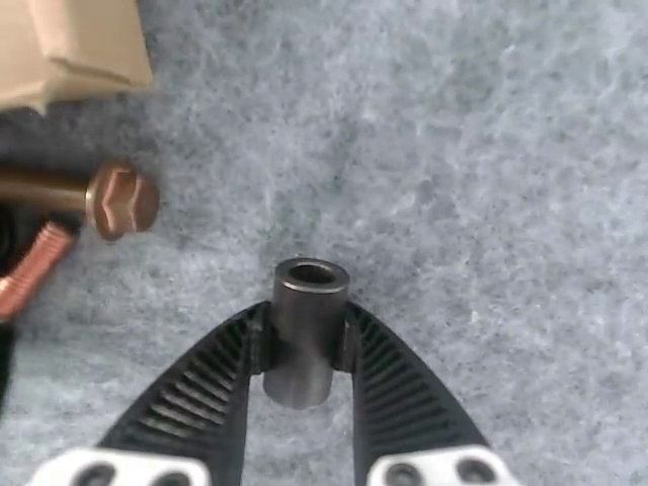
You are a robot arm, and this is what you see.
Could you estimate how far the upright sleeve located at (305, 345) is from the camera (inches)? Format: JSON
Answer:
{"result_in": 4.4}
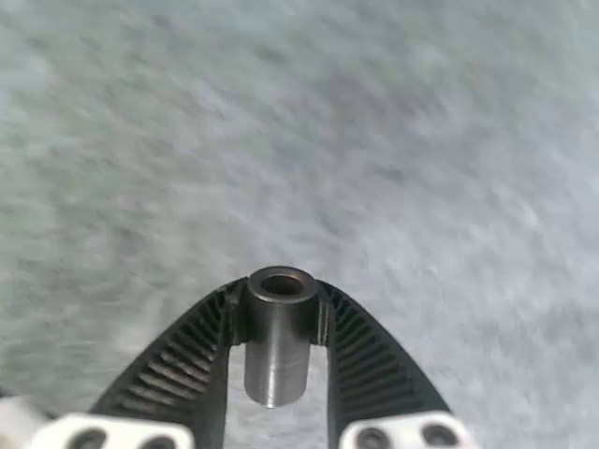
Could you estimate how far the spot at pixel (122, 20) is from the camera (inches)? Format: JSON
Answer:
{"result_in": 5.8}
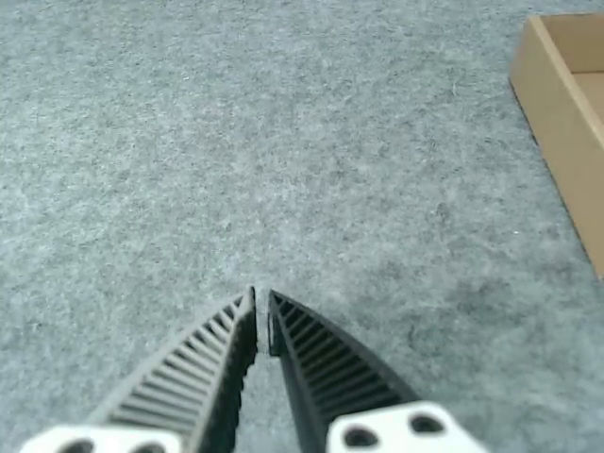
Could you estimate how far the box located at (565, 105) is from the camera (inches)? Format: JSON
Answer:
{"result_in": 7.7}
